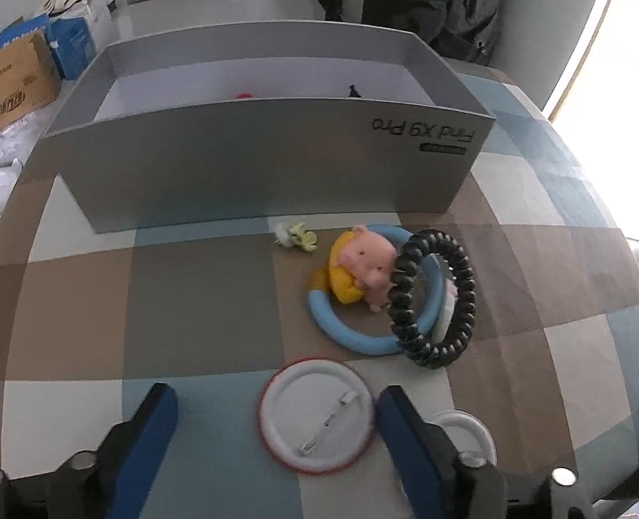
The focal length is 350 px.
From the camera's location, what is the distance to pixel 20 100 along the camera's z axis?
2.063 ft

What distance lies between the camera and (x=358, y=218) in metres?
0.165

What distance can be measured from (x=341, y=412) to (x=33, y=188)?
21.4cm

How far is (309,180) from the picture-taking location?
0.143 metres

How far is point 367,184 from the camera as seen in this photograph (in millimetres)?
150

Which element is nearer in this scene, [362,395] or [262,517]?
[262,517]

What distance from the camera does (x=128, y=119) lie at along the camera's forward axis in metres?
0.099

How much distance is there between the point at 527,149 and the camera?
0.229 metres

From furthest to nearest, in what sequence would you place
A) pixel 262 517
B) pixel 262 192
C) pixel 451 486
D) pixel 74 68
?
pixel 74 68, pixel 262 192, pixel 262 517, pixel 451 486

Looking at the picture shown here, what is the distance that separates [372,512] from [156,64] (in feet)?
0.794

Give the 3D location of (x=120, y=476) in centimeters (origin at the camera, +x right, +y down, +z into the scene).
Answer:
(-4.4, 4.8, 5.7)

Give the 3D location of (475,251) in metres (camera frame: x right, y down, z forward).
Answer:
(0.080, -0.006, 0.163)

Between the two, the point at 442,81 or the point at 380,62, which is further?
the point at 380,62

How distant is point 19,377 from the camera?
0.327ft

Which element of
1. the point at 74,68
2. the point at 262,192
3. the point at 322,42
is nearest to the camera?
the point at 262,192

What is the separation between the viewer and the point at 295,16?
4.637 feet

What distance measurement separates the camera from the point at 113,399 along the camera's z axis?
10.5cm

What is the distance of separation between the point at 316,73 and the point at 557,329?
19.6 centimetres

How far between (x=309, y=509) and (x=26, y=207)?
0.215m

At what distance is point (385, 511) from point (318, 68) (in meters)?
0.225

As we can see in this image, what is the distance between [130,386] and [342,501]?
3.48 inches

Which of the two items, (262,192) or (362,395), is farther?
(262,192)

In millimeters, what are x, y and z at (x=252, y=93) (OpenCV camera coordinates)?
(-38, -104, 195)
